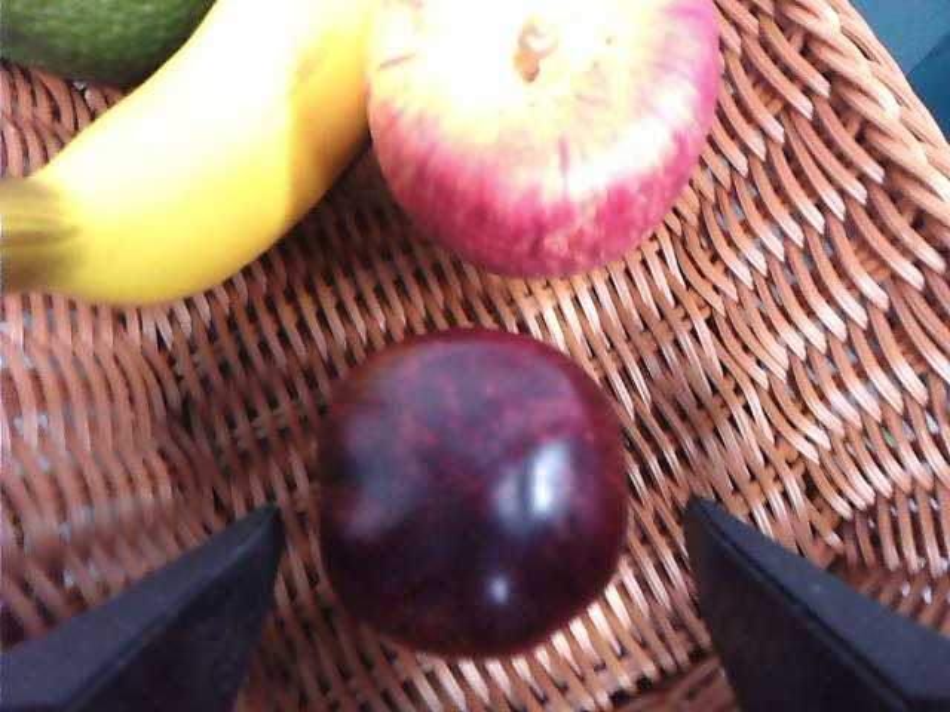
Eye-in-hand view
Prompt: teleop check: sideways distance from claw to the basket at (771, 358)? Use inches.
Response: Right 2.6 inches.

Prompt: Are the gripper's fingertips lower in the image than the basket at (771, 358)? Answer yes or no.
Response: Yes.

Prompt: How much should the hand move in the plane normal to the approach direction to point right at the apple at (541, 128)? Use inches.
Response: Right 0.3 inches; up 2.6 inches.

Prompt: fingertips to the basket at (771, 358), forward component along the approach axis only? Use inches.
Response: Around 1.8 inches.

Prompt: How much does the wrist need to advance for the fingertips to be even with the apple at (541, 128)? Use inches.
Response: Around 0.6 inches.

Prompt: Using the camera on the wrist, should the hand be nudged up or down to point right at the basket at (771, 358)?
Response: Up.

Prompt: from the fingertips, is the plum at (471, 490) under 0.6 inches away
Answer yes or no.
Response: No.

